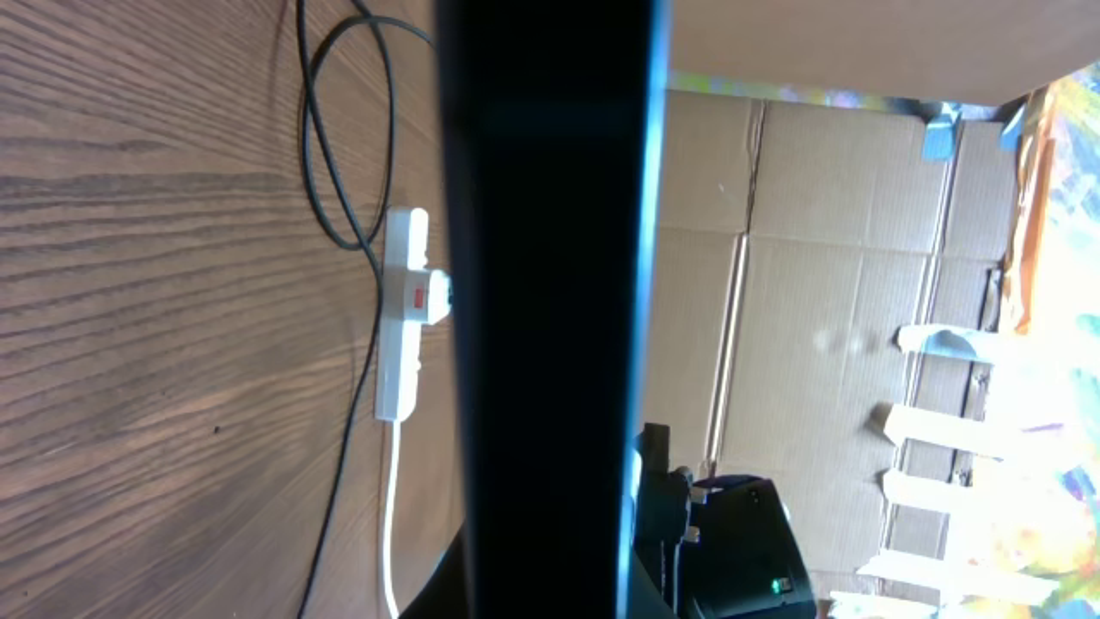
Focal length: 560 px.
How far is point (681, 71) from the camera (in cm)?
83.4
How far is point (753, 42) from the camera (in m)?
0.70
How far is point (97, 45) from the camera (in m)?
0.20
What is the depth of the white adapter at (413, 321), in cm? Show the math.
Actual size ≈ 20.8 cm
Edge pixels: (407, 419), (422, 208)
Size in pixels = √((422 - 407)² + (419 - 208)²) = 212 px
Depth = focal length × actual size / size in pixels = 560 × 20.8 / 212 = 54.9 cm
